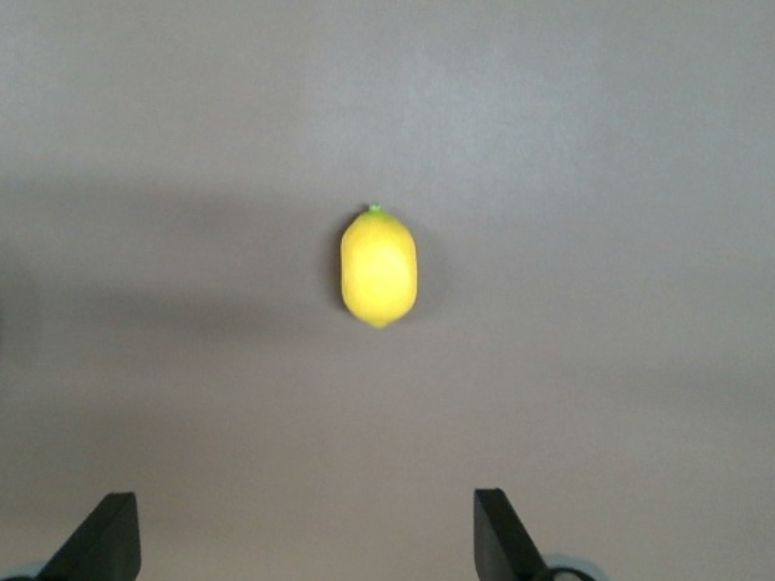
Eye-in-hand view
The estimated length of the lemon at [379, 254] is four inches.
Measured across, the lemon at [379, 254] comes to two inches.
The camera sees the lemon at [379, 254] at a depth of sixteen inches.
